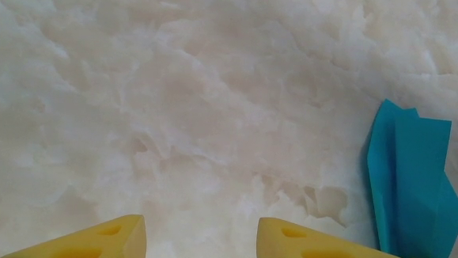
The distance separating the paper plane located at <410, 187> from the fingertips is 22 centimeters.
